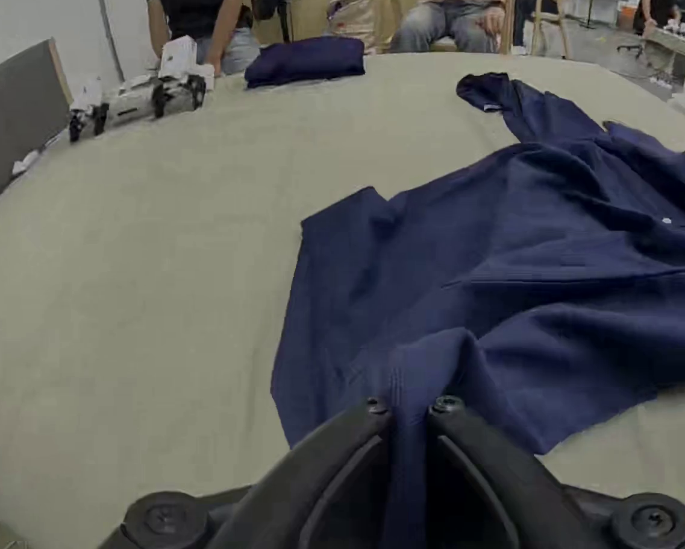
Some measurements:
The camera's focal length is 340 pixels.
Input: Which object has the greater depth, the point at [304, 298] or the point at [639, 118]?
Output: point at [639, 118]
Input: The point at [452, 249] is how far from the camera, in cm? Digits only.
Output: 26.5
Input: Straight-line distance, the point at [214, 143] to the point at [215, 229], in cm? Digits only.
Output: 26.5
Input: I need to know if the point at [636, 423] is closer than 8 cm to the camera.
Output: no
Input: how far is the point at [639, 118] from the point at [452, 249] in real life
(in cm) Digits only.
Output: 61.0
